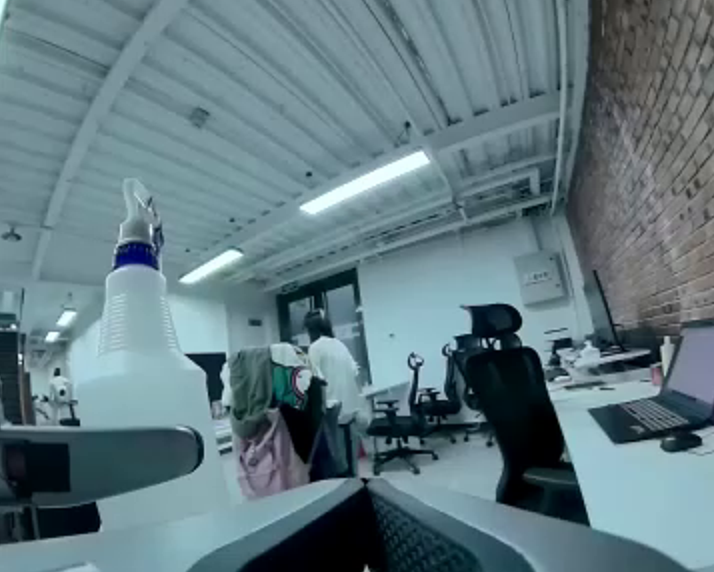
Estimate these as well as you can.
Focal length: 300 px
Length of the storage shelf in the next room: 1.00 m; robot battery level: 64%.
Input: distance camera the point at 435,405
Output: 294 cm
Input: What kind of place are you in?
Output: An indoor office or workspace
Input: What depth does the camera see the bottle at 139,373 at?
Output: 14 cm
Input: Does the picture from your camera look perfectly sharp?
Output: No, it looks rather soft and a little blurry, especially in the background.
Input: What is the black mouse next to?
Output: The black mouse is next to the open laptop on the white desk.
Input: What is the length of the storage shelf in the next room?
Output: 1.00 m
